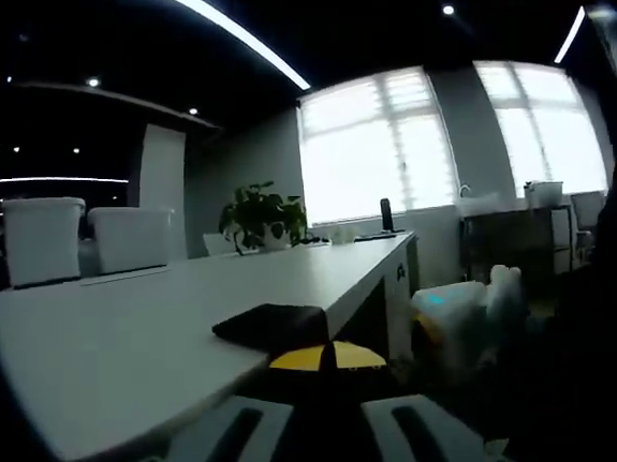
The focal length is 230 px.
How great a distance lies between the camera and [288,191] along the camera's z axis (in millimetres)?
2849

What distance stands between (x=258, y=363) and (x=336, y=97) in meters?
3.10

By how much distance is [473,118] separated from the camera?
178.3cm

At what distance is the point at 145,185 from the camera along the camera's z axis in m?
2.40

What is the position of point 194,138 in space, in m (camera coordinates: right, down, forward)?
(-2.059, -1.631, 3.444)

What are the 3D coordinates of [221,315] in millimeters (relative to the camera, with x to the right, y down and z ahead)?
(-66, 63, 153)

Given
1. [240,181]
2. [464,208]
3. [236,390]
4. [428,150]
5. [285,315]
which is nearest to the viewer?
[236,390]

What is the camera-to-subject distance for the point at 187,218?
12.524 feet

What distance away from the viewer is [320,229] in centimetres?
263.7

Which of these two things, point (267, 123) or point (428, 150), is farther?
point (267, 123)

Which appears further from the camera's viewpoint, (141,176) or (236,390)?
(141,176)

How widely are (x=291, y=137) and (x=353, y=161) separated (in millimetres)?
923

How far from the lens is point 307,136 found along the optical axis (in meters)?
2.77

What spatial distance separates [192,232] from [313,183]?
246.8 cm

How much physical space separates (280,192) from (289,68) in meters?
1.56

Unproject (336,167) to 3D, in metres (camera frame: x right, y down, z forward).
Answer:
(0.323, -0.749, 2.597)

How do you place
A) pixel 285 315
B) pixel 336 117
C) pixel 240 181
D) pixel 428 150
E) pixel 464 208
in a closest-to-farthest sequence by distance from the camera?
pixel 285 315 → pixel 464 208 → pixel 428 150 → pixel 336 117 → pixel 240 181

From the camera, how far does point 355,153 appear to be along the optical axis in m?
2.48

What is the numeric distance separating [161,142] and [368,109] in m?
2.87

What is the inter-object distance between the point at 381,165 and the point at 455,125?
39.45 inches

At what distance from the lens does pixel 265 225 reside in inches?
39.15

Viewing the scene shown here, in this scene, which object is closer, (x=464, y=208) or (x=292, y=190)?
(x=464, y=208)

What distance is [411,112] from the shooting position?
84.75 inches
